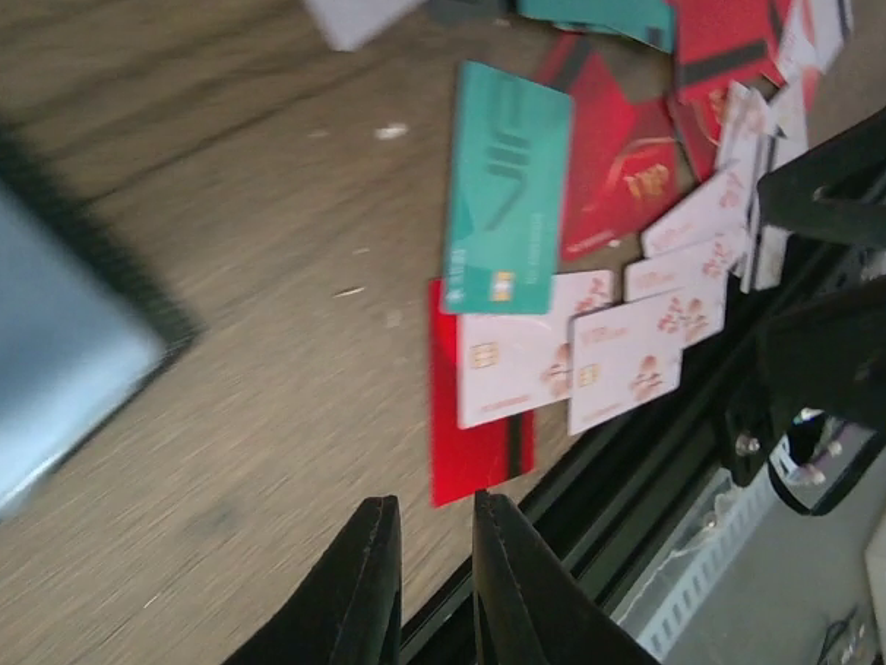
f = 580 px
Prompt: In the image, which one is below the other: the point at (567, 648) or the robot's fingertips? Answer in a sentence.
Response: In the image, the point at (567, 648) is below the robot's fingertips.

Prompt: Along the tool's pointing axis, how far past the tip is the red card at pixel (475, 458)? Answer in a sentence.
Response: The forward distance from the fingertips along the gripper's axis to the red card at pixel (475, 458) is 11 cm.

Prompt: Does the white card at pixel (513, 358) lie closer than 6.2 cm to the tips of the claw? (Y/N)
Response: N.

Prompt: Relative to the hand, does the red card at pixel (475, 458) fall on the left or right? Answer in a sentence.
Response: In this image, the red card at pixel (475, 458) sits on the gripper's right.

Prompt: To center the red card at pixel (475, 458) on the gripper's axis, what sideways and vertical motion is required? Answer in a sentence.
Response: The alignment correction needed for the red card at pixel (475, 458) in the gripper's own frame is 2 cm right and 7 cm down.

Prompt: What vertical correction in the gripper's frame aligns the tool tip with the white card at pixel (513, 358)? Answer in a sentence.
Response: The up/down move of the end effector in its own frame that lines it up with the white card at pixel (513, 358) is 4 cm down.

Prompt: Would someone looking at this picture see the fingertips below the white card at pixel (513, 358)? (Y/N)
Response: Y.

